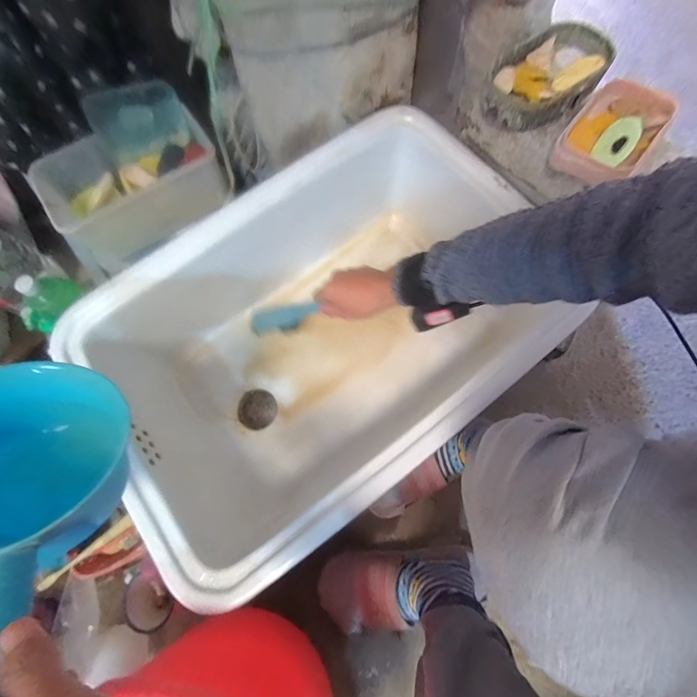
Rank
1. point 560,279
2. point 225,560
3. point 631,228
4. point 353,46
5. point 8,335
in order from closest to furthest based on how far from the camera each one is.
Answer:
1. point 631,228
2. point 560,279
3. point 353,46
4. point 225,560
5. point 8,335

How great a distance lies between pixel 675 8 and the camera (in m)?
0.85

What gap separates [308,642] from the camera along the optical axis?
0.51 meters

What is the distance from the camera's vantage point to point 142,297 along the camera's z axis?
46.2 centimetres

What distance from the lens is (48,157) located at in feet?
1.62

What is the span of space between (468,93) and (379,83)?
0.13 meters

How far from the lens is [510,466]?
212mm

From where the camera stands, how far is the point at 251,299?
597 millimetres

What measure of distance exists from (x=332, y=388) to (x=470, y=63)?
493 mm

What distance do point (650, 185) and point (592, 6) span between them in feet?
3.56

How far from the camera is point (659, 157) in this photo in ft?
1.25

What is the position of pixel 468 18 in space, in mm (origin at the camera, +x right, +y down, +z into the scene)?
(146, -403, 423)

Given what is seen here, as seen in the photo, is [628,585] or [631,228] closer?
[628,585]

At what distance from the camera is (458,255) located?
323 millimetres

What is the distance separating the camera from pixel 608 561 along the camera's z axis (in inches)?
5.70

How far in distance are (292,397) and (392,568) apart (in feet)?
0.97

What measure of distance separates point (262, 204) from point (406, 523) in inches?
21.43

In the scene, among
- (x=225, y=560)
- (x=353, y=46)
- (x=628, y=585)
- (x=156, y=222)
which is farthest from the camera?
(x=156, y=222)

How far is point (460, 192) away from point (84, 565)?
783 millimetres

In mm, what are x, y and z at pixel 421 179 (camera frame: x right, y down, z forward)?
(118, -270, 555)

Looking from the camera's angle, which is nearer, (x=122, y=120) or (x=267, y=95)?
(x=267, y=95)

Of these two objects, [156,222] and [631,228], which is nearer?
[631,228]

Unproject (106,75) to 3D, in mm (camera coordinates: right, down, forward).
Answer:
(-324, -365, 462)
